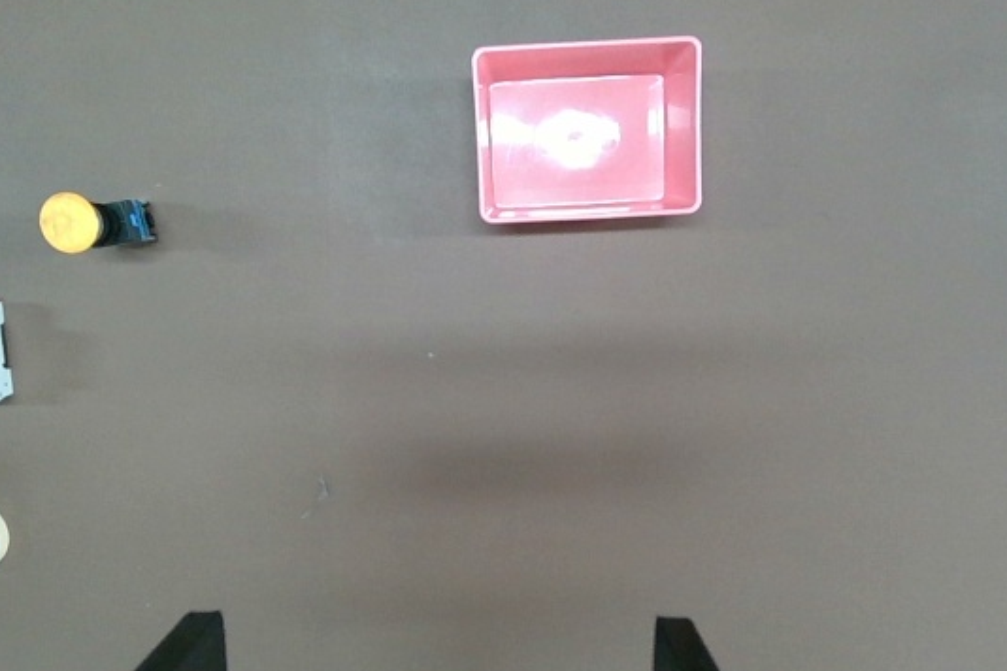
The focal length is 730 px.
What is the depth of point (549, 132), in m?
0.532
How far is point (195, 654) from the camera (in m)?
0.135
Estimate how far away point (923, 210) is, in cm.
54.3
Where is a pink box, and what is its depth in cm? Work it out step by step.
Position in the image: (589, 123)
Edge pixels: (585, 41), (595, 216)
Span in the image = sqrt((595 - 585)^2 + (216 - 41)^2) = 175 px
True span: about 11.9 cm
Depth = focal length * true span / span in the image = 730 * 11.9 / 175 = 49.6 cm
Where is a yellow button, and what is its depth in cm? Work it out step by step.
Position in the image: (68, 217)
Edge pixels: (48, 201), (92, 245)
Span in the image = sqrt((92 - 48)^2 + (245 - 201)^2) = 62 px
True span: about 3.9 cm
Depth = focal length * true span / span in the image = 730 * 3.9 / 62 = 45.9 cm
